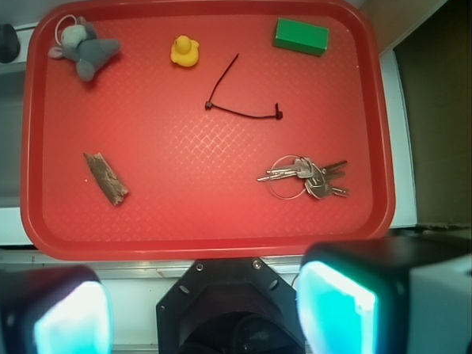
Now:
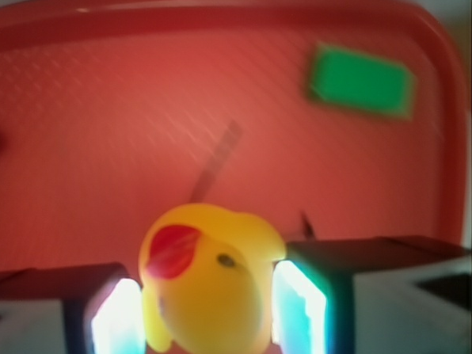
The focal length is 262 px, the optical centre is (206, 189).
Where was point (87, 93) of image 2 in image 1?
[168, 38]
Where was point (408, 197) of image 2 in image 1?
[341, 102]
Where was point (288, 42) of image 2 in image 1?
[266, 21]
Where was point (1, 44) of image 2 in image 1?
[131, 14]
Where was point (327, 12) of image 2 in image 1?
[284, 7]
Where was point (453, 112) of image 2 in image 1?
[364, 55]
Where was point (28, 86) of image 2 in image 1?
[141, 33]
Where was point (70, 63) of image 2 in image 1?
[162, 25]
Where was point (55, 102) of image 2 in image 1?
[152, 40]
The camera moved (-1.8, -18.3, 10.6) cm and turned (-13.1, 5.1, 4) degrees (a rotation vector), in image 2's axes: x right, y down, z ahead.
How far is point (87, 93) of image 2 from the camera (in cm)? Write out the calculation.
In image 1: (168, 38)
Lens distortion: small
With the camera's turn undone = (168, 38) rotated by (13.1, -5.1, -4) degrees = (119, -56)
Shift in y = -56 − 93 = -149 px
Pixels from centre = -56 − 189 = -245 px
Depth = (focal length × move down − pixels from centre × move ahead) ÷ shift = (262 × (-18.3) − (-245) × 10.6) ÷ (-149) = (-4794.6 − (-2597)) ÷ (-149) = -2197.6 ÷ (-149) = 14.7 cm
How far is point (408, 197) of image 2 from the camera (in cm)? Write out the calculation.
In image 1: (341, 102)
Lens distortion: too large to triangulate
Estimated depth ≈ 17.2 cm
